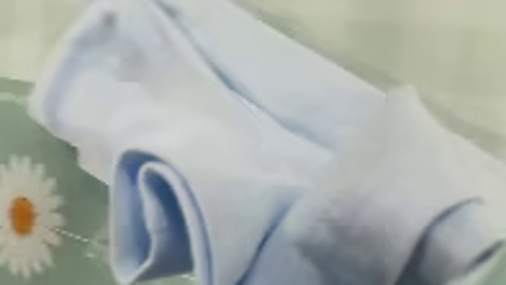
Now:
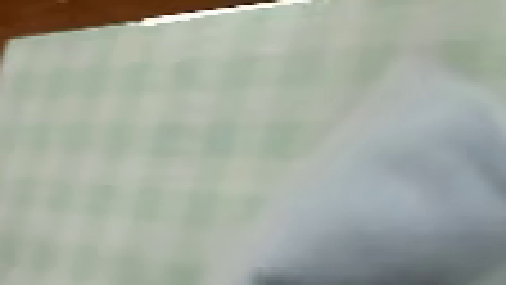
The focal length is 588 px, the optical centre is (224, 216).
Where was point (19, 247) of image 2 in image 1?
out of view
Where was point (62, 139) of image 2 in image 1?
out of view
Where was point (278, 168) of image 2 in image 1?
out of view
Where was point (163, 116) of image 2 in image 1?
out of view
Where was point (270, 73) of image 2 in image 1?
out of view
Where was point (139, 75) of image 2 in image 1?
out of view
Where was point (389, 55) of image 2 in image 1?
out of view
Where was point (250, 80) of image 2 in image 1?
out of view
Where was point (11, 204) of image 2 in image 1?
out of view
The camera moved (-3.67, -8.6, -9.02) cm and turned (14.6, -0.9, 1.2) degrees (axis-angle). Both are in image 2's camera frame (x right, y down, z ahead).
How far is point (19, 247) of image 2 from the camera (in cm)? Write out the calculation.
In image 1: out of view, so can't triangulate
Depth by eye ≈ 79.9 cm
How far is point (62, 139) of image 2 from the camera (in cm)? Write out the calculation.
In image 1: out of view, so can't triangulate
Depth by eye ≈ 78.5 cm
